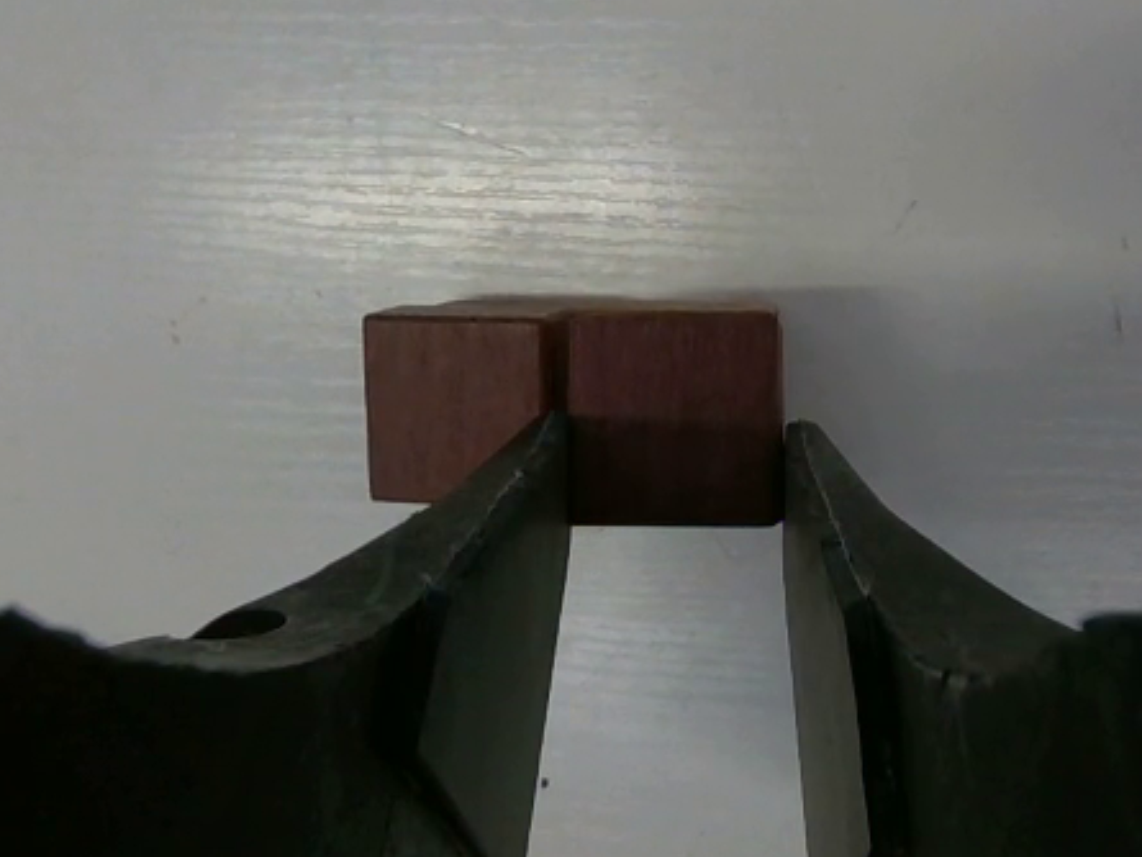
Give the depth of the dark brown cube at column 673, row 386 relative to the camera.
Somewhere near 14.5cm.
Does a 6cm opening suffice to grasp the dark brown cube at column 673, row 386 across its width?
Yes
